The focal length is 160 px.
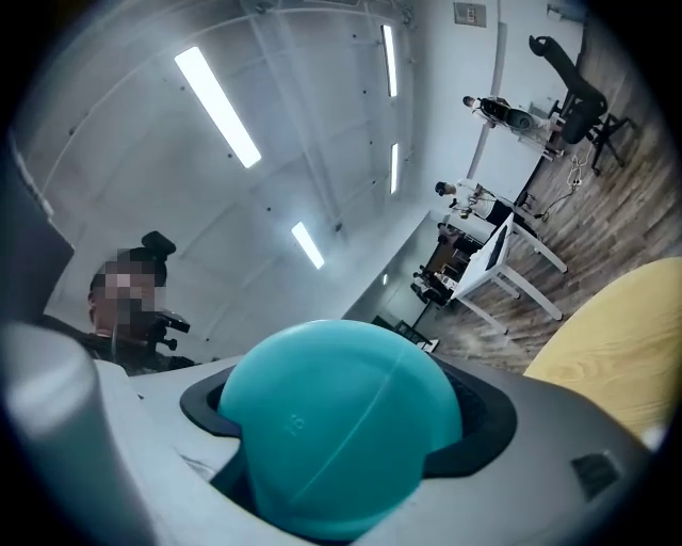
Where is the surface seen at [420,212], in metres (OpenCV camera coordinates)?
(2.805, -2.059, 4.998)

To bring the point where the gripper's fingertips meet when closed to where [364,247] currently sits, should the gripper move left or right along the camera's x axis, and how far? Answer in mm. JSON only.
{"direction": "right", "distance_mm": 807}

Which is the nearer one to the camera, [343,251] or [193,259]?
[193,259]

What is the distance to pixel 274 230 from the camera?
10.373 feet

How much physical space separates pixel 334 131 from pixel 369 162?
1386 millimetres

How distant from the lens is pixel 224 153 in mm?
1711

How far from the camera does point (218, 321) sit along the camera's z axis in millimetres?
3284

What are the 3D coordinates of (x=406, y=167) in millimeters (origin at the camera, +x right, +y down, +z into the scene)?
(2109, -3255, 4275)

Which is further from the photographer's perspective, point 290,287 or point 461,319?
point 290,287

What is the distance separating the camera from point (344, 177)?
132.25 inches

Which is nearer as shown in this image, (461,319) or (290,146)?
(290,146)

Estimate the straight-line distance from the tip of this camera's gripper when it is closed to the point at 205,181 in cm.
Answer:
292.9

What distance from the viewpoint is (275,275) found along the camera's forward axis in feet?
12.770

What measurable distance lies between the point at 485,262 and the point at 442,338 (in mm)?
2878

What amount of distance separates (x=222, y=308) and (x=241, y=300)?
49.5 cm

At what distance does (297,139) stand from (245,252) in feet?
7.638

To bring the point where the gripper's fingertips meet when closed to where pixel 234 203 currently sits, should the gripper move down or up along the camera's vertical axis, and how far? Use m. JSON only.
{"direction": "up", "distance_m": 1.216}

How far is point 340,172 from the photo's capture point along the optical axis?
3201 millimetres

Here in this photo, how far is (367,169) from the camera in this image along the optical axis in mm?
3647

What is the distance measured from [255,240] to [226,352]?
11.237 feet

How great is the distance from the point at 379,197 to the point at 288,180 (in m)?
3.025

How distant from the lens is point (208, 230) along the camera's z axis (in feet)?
7.347

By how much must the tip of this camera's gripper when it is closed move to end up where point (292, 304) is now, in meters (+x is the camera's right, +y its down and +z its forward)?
(-1.341, 0.876, 4.464)

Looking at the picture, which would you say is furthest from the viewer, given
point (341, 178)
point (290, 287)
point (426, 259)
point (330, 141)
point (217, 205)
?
point (426, 259)

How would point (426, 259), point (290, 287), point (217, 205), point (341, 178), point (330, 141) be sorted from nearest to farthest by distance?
point (217, 205), point (330, 141), point (341, 178), point (290, 287), point (426, 259)

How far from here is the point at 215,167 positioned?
1.766 metres

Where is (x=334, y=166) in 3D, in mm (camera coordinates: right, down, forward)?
(-94, -2203, 3002)
